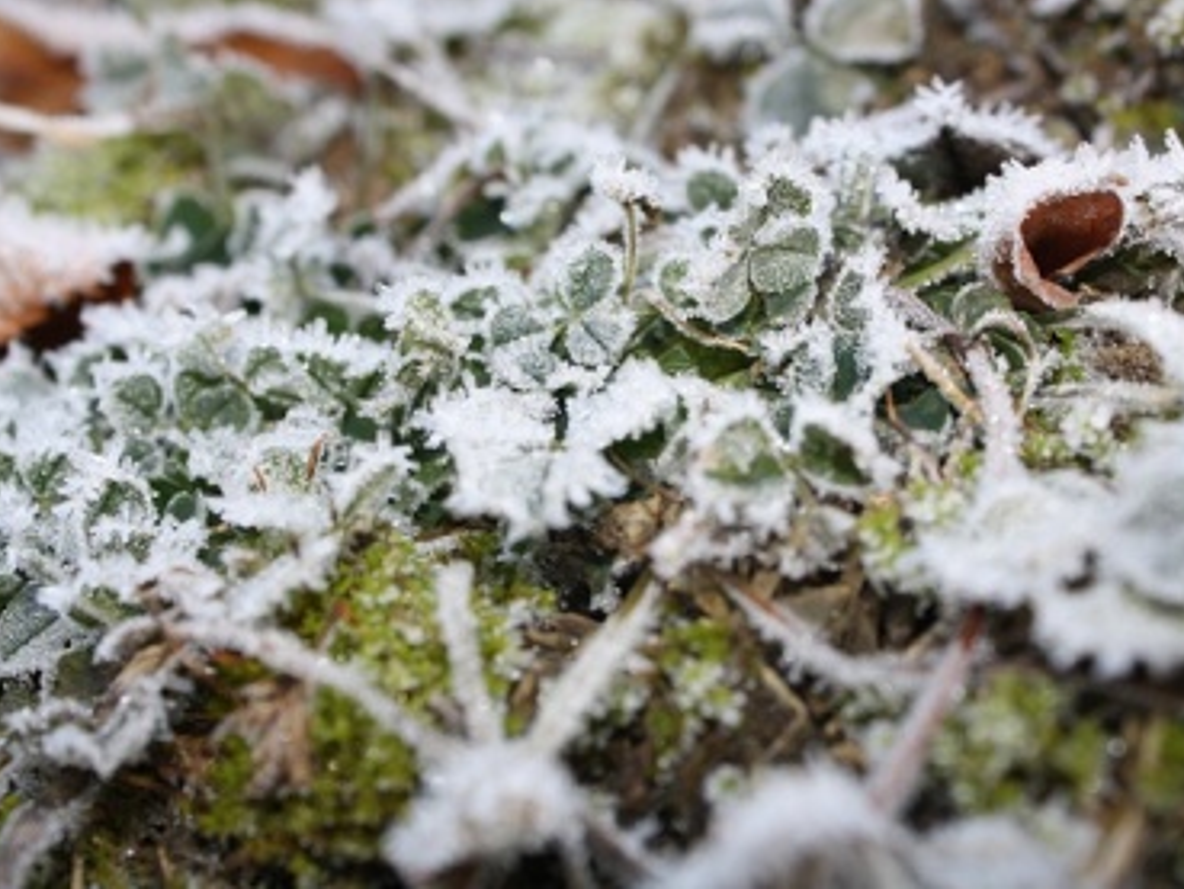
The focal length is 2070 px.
> I'm about to grab the dried brown leaf seen at (1057, 245). How wide is it? In m, please.
0.009 m
> Can you see whether the frosted leaf seen at (1150, 627) or the dried brown leaf seen at (1057, 245) is farther from the camera?
The dried brown leaf
> How far is the thin branch seen at (819, 649) from me, looking through this camera? In m, please.
0.160 m
